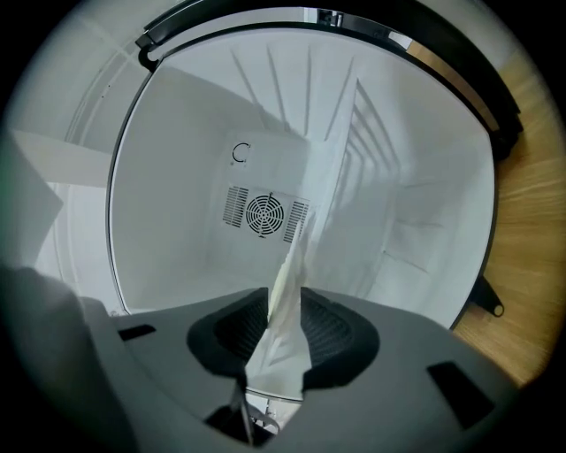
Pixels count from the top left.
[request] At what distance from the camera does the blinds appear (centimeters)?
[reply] blinds not visible
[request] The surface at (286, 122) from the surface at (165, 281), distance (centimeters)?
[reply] 35.1
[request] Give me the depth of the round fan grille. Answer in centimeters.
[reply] 26.6
